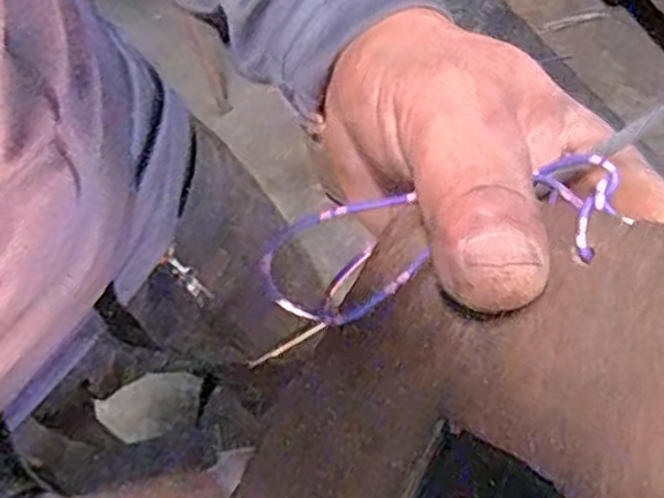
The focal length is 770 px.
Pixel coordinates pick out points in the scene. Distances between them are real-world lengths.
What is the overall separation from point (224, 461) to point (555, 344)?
0.36 metres

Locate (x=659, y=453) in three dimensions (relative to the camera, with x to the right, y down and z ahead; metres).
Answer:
(0.061, 0.038, 0.139)

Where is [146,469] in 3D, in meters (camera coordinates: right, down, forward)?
(-0.101, 0.125, 0.500)

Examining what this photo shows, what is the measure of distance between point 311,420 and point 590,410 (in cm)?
8.2

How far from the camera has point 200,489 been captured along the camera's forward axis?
1.618 feet

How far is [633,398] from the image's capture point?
0.484ft

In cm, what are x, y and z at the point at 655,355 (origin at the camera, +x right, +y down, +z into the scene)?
(6.5, 2.1, 14.8)

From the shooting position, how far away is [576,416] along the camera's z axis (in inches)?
6.14

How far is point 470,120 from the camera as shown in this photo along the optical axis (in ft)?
0.61

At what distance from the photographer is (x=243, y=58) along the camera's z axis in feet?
0.96

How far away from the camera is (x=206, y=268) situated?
59.4cm

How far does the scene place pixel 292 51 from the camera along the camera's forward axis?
0.859 feet

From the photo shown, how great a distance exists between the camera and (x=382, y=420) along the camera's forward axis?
19.6cm

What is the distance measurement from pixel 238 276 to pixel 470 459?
435 mm

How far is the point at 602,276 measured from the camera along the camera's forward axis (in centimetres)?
16.6
